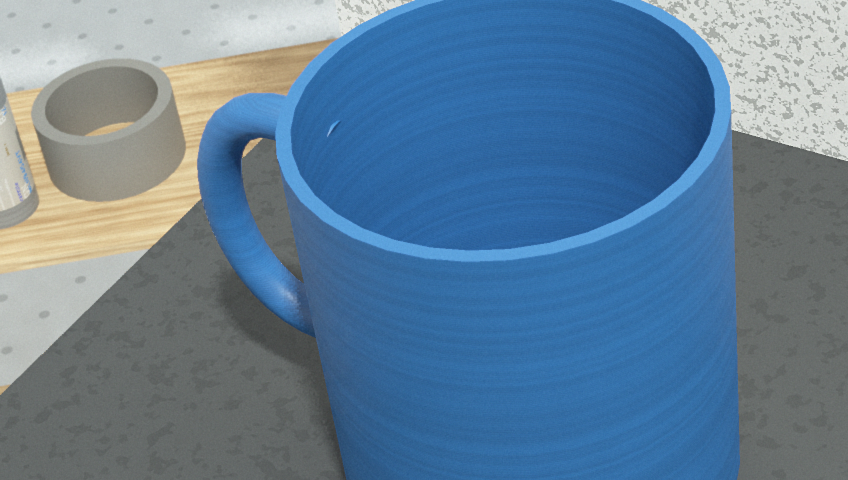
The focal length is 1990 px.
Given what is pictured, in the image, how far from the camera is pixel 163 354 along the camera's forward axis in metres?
0.493

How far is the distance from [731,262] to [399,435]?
75mm

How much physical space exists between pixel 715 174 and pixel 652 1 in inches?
6.18

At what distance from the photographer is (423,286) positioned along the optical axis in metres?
0.362

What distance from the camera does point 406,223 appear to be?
44.9cm

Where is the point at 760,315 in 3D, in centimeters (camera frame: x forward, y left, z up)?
(47.8, -8.1, -1.8)

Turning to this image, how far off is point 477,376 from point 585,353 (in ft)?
0.068

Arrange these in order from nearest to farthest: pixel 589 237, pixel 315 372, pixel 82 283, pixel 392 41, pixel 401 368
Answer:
pixel 589 237 < pixel 401 368 < pixel 392 41 < pixel 315 372 < pixel 82 283

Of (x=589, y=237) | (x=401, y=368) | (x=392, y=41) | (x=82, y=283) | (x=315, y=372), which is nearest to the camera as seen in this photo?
(x=589, y=237)

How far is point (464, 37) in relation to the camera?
0.426 metres

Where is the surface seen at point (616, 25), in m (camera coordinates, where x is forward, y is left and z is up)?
(0.415, -0.040, 0.045)

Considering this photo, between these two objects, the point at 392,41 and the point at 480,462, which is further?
the point at 392,41

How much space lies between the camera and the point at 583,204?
45.4cm

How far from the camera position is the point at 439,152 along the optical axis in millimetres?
443

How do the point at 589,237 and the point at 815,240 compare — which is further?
the point at 815,240

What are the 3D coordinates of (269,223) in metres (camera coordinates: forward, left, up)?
(0.527, 0.041, 0.004)

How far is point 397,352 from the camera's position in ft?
1.241

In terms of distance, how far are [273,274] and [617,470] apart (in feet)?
0.341

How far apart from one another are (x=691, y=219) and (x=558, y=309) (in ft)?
0.100

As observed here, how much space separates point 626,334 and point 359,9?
0.236 metres

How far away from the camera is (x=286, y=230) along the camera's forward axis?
0.524 m

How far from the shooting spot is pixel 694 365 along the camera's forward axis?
392 millimetres

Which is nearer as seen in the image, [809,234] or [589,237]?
[589,237]
